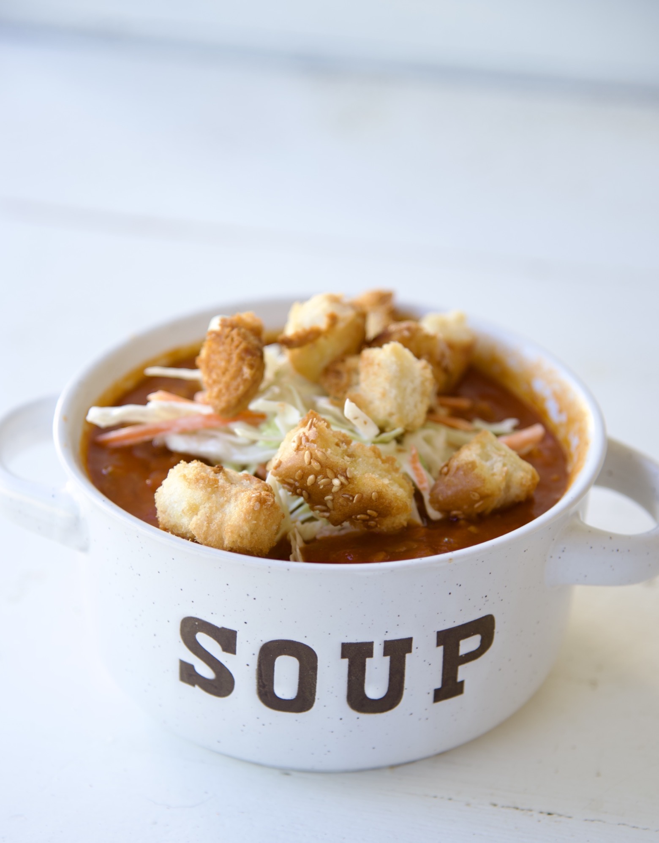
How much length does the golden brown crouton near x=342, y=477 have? 1.2 inches
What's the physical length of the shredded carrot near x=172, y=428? 1.5 inches
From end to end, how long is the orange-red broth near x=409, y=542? 4.3 inches
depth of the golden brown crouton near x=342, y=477 12.0 inches
